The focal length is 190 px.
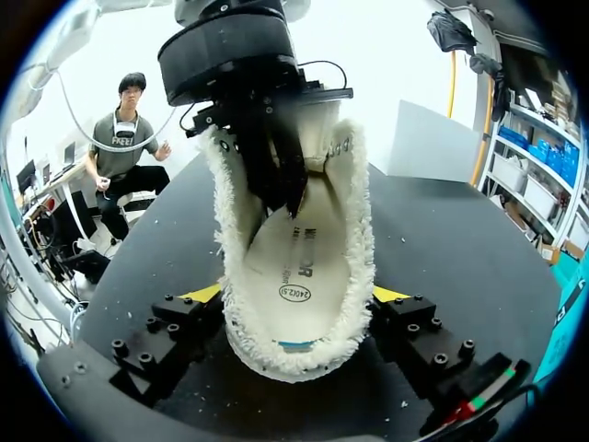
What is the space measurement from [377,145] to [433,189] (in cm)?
13.5

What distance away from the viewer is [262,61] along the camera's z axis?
71 mm

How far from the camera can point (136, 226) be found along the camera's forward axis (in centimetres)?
17.7

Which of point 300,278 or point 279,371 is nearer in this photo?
point 279,371

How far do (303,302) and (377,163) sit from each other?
13.00 inches

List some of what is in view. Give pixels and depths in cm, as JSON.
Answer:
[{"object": "shoe", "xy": [304, 277], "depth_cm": 10.6}]

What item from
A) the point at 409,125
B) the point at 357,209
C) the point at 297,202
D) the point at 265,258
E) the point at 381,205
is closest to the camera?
the point at 357,209

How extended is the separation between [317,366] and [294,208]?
0.114m

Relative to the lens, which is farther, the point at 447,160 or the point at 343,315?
the point at 447,160

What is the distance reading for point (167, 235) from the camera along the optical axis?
166mm

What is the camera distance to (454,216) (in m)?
0.213

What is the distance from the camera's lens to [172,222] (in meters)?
0.184

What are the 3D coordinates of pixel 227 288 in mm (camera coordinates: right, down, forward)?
(-32, 33, 84)

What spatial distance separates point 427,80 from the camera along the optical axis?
103.1 centimetres

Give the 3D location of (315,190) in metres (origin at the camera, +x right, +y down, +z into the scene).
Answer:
(0.016, -0.024, 0.156)

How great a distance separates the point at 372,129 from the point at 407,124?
0.091m

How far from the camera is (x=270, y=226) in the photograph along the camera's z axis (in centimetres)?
14.0

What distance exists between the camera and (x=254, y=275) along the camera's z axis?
105mm
